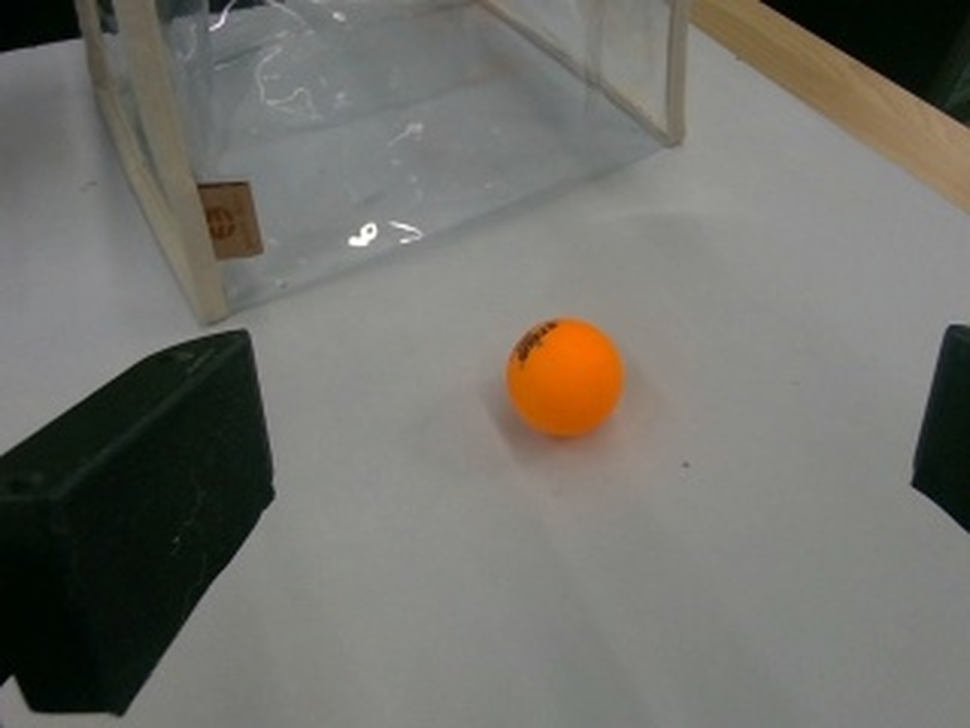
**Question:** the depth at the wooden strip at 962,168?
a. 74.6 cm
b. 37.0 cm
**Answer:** b. 37.0 cm

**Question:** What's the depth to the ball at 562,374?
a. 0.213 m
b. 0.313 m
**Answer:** a. 0.213 m

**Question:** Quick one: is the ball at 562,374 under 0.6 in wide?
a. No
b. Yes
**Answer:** a. No

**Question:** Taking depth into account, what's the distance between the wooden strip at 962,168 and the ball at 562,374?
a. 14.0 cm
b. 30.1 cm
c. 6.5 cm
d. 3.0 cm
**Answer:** b. 30.1 cm

